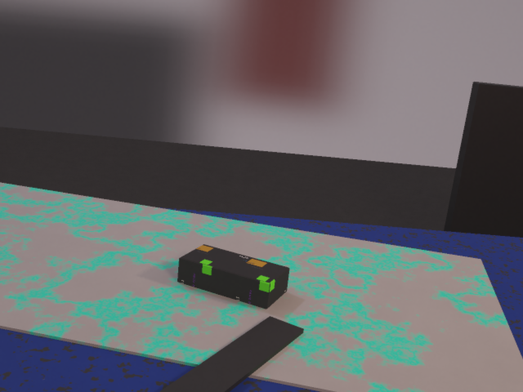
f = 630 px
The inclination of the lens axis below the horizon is 16°.
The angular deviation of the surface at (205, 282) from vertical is 0°.
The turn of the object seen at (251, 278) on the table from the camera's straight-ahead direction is 67°.
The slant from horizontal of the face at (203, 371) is 0°.
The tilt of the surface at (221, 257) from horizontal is 0°.
